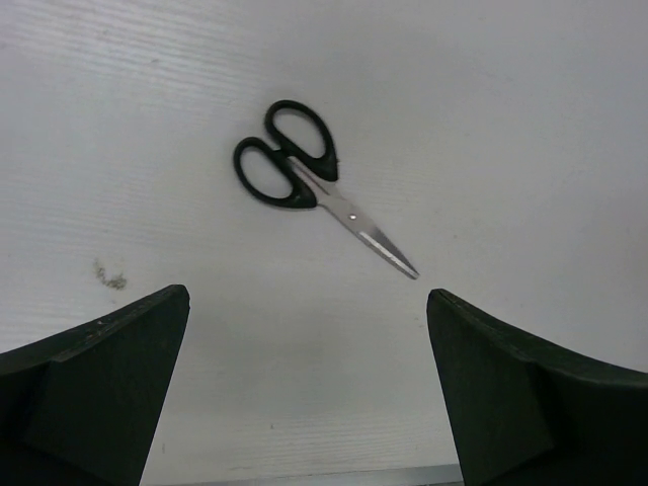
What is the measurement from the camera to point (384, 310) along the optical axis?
290mm

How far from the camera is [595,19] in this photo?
304 mm

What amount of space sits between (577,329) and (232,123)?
340mm

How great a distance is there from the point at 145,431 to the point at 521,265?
0.301 meters

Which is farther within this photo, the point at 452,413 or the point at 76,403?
the point at 452,413

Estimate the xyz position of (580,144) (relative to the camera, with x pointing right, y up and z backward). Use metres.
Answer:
(0.213, 0.086, -0.319)

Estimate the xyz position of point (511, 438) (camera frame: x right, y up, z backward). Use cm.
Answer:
(4.1, -4.1, -8.4)

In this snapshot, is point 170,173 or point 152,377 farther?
point 170,173

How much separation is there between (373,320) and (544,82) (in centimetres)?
22.4

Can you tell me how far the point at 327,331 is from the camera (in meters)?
0.279

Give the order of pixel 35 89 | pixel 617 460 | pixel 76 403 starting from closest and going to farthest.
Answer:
pixel 617 460, pixel 76 403, pixel 35 89

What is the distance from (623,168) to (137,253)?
1.284ft

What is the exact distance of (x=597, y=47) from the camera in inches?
12.17

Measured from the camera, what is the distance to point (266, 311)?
263mm

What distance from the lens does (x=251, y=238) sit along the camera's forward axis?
25.3cm

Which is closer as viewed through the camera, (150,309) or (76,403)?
(76,403)

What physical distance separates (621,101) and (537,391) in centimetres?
35.9

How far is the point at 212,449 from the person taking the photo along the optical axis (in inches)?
10.56

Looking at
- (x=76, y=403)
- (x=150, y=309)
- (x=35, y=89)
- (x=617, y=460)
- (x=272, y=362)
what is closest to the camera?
(x=617, y=460)

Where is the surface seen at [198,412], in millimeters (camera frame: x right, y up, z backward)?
(-80, -108, -261)

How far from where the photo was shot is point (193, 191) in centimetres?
23.8

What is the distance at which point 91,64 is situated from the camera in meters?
0.212

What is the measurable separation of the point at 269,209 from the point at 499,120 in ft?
0.606
